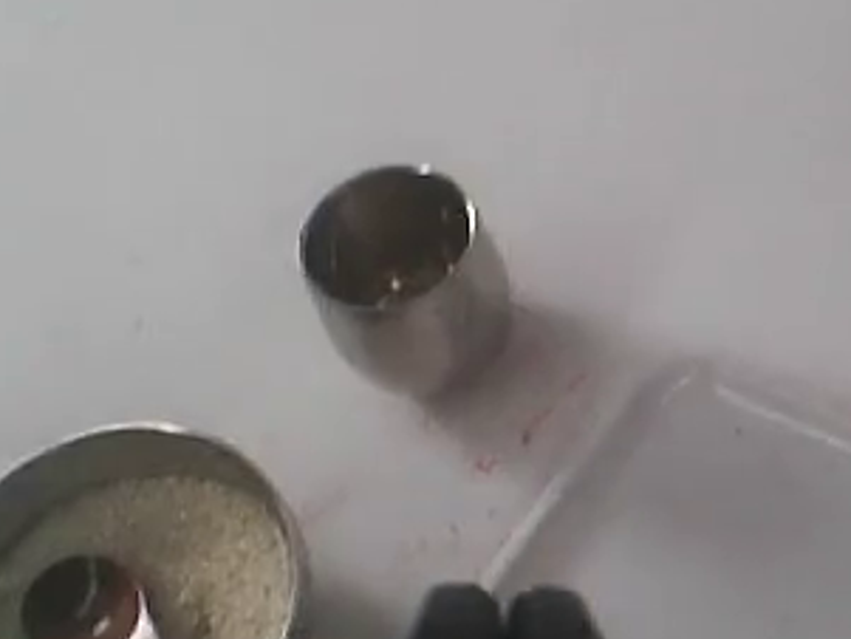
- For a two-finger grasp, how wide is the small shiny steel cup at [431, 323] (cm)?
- 7.1 centimeters
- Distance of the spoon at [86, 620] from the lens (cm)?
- 49.6 centimeters
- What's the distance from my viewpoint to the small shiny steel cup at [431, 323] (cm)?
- 52.3 centimeters
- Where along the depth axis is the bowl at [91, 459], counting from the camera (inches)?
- 20.6 inches
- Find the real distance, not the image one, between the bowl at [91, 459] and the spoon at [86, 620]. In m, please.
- 0.061 meters
